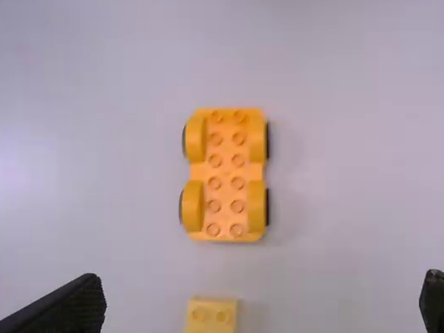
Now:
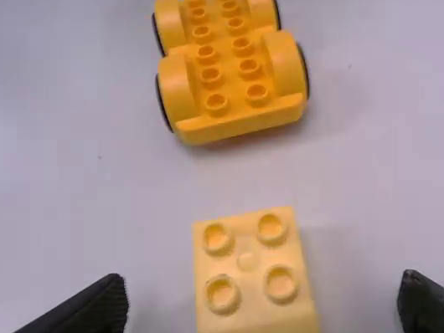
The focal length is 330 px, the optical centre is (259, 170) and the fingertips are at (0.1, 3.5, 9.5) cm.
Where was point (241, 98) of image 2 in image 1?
[227, 228]
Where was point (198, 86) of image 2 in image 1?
[204, 209]
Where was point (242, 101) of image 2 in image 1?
[227, 230]
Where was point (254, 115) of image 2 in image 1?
[232, 240]
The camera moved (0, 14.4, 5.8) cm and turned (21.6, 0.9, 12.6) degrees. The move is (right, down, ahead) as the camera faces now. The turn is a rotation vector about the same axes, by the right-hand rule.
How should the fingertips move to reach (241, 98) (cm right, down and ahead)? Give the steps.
Same point in image 1: (227, 228)
Lens distortion: small
With the camera's turn undone = (227, 228) rotated by (-21.6, -0.9, -12.6) degrees = (247, 380)
Parallax in y = 380 - 98 = 282 px
Pixels from centre = 380 - 170 = 210 px
Depth = (focal length · move down - pixels from centre · move ahead) / parallax = (330 · 14.4 - 210 · 5.8) / 282 = (4752 - 1218) / 282 = 3534 / 282 = 12.5 cm
Right of the camera = (x - centre x) · depth / focal length = (241 - 259) · 12.5 / 330 = -0.7 cm
Down from the camera = (y - centre y) · depth / focal length = (98 - 170) · 12.5 / 330 = -2.7 cm
Offset = (right, down, depth) - fingertips = (-0.7, -2.7, 12.5) - (0.1, 3.5, 9.5) = (-0.8, -6.2, 3.0) cm
Would the fingertips close on that exact spot? no
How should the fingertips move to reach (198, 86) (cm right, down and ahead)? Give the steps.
Same point in image 1: (204, 209)
Lens distortion: small
With the camera's turn undone = (204, 209) rotated by (-21.6, -0.9, -12.6) degrees = (217, 361)
Parallax in y = 361 - 86 = 275 px
Pixels from centre = 361 - 170 = 191 px
Depth = (focal length · move down - pixels from centre · move ahead) / parallax = (330 · 14.4 - 191 · 5.8) / 275 = (4752 - 1107.8) / 275 = 3644.2 / 275 = 13.3 cm
Right of the camera = (x - centre x) · depth / focal length = (198 - 259) · 13.3 / 330 = -2.5 cm
Down from the camera = (y - centre y) · depth / focal length = (86 - 170) · 13.3 / 330 = -3.4 cm
Offset = (right, down, depth) - fingertips = (-2.5, -3.4, 13.3) - (0.1, 3.5, 9.5) = (-2.6, -6.9, 3.8) cm
Would the fingertips close on that exact spot? no
